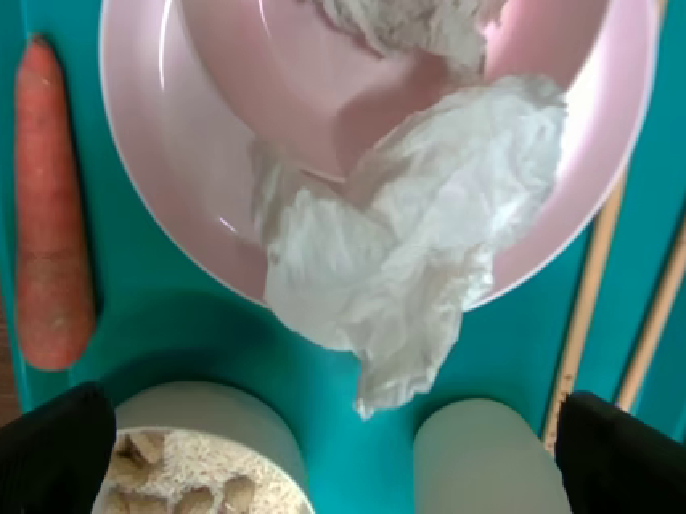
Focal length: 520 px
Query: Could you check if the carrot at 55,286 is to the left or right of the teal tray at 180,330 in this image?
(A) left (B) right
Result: A
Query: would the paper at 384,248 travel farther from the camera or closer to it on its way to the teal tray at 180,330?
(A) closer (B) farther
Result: B
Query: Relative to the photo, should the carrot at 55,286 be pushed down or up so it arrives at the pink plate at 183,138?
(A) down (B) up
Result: B
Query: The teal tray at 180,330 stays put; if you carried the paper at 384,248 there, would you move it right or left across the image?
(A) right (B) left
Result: B
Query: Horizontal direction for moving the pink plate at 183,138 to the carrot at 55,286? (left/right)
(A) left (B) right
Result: A
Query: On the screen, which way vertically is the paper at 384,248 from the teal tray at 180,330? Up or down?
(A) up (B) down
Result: A
